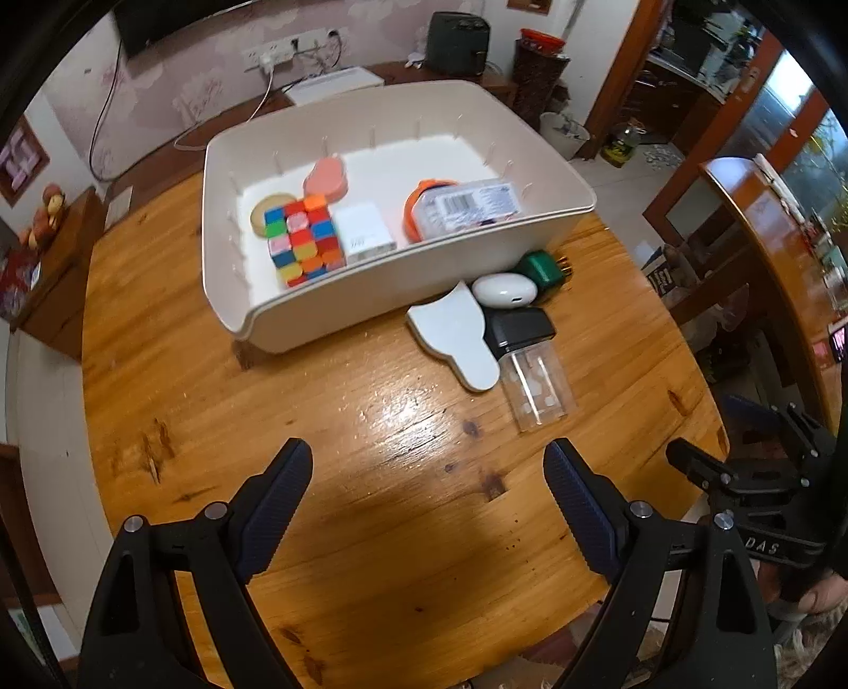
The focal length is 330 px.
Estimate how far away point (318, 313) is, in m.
0.21
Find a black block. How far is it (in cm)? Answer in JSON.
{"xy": [522, 326], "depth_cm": 25.0}
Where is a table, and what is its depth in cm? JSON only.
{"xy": [318, 424], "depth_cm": 23.4}
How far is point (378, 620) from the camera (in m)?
0.18
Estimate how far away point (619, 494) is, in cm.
7.4
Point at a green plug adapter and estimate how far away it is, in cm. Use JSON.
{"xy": [541, 268], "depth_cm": 25.5}
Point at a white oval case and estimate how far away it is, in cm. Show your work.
Position in the image: (504, 289)
Opposite edges: (471, 290), (537, 290)
Span in the image = 537 - 471 = 66 px
Real span ≈ 5.4 cm
Distance from the camera = focal length * real span / span in the image = 330 * 5.4 / 66 = 27.0 cm
